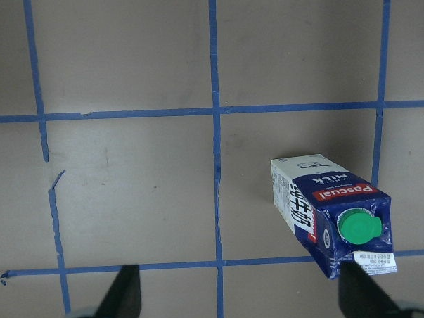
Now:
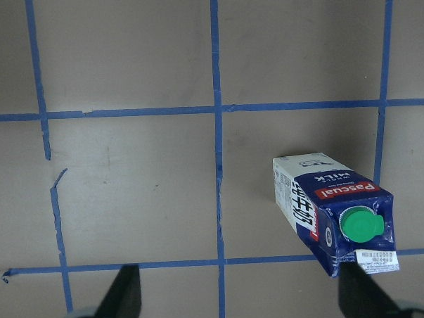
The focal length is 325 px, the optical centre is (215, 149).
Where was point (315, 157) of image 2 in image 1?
[313, 159]
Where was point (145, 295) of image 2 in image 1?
[144, 296]
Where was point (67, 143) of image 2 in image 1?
[66, 144]
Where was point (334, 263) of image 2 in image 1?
[332, 265]
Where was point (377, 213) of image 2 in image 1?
[375, 215]
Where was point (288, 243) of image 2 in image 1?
[286, 244]
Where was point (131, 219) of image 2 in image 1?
[129, 221]
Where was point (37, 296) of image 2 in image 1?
[35, 298]
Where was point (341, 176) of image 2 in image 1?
[339, 178]
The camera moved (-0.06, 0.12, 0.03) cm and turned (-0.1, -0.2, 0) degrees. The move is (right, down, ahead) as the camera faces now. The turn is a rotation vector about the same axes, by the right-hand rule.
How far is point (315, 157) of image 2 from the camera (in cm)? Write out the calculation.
In image 1: (313, 159)
Lens distortion: small
Corrected for the turn = (313, 159) rotated by (0.1, 0.2, 0) degrees = (314, 158)
Shift in x = 314 - 315 = -1 px, too small to triangulate
Depth by eye ~ 44.4 cm
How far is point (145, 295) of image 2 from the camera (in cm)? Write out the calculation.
In image 1: (144, 296)
Lens distortion: small
Corrected for the turn = (144, 296) rotated by (0.1, 0.2, 0) degrees = (145, 295)
Shift in x = 145 - 145 = 0 px, too small to triangulate
Depth by eye ~ 52.1 cm
